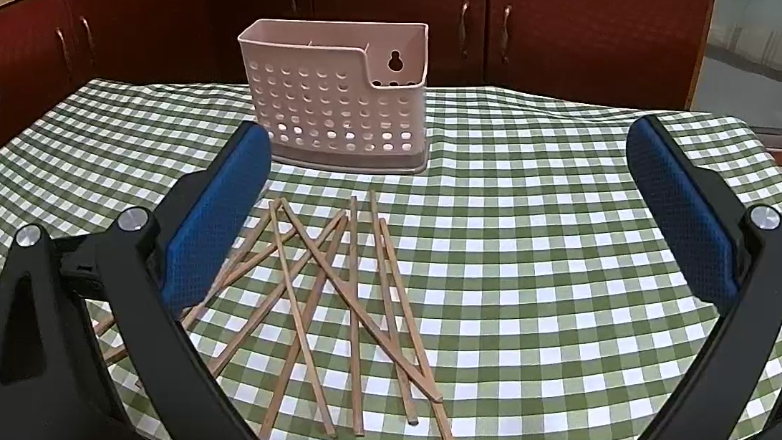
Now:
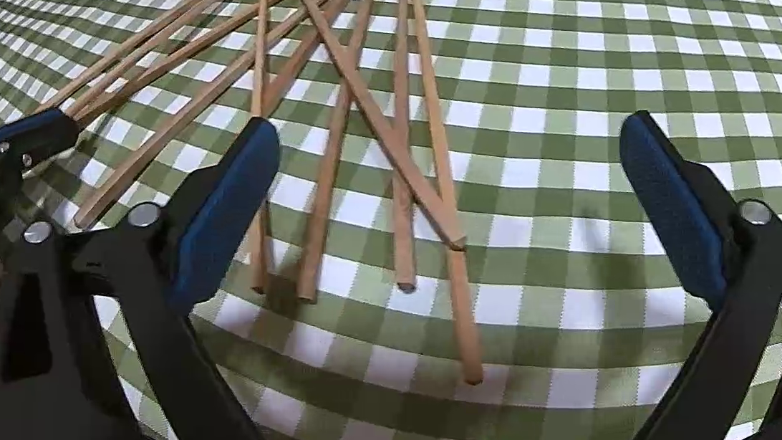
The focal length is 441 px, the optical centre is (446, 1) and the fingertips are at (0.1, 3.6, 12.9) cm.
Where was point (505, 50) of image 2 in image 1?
[450, 300]
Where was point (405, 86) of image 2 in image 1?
[391, 310]
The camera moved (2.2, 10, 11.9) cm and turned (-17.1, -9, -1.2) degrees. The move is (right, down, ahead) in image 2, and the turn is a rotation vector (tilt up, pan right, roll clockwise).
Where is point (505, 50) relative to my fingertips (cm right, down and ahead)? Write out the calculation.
Match in image 1: (450, 300)
Lens distortion: too large to triangulate
Depth ≈ 22.6 cm
Right of the camera = (x - centre x) * depth / focal length = (505 - 446) * 22.6 / 441 = 3.0 cm
Down from the camera = (y - centre y) * depth / focal length = (50 - 1) * 22.6 / 441 = 2.5 cm
Offset = (right, down, depth) - fingertips = (3.0, 2.5, 22.6) - (0.1, 3.6, 12.9) = (2.9, -1.1, 9.7) cm
Between the fingers? no
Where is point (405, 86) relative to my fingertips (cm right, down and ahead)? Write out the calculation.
Match in image 1: (391, 310)
Lens distortion: too large to triangulate
Depth ≈ 20.4 cm
Right of the camera = (x - centre x) * depth / focal length = (405 - 446) * 20.4 / 441 = -1.9 cm
Down from the camera = (y - centre y) * depth / focal length = (86 - 1) * 20.4 / 441 = 3.9 cm
Offset = (right, down, depth) - fingertips = (-1.9, 3.9, 20.4) - (0.1, 3.6, 12.9) = (-2.0, 0.3, 7.5) cm
Between the fingers? no
